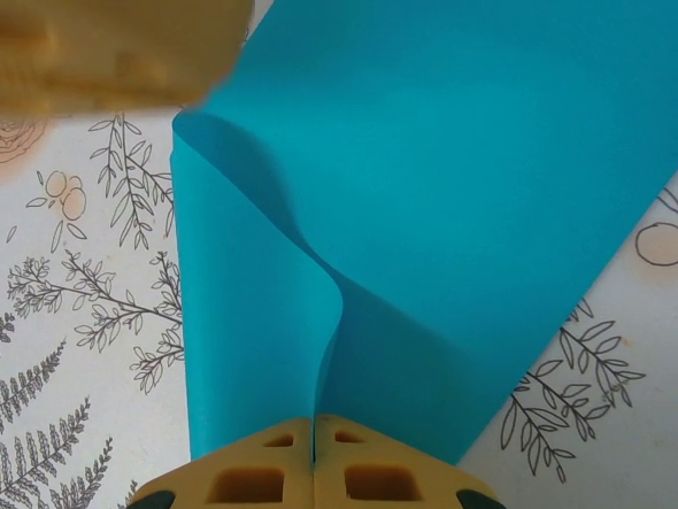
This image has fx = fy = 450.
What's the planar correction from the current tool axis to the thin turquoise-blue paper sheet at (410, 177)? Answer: right by 0.8 inches and up by 1.9 inches
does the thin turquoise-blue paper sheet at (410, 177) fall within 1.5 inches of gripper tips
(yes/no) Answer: no
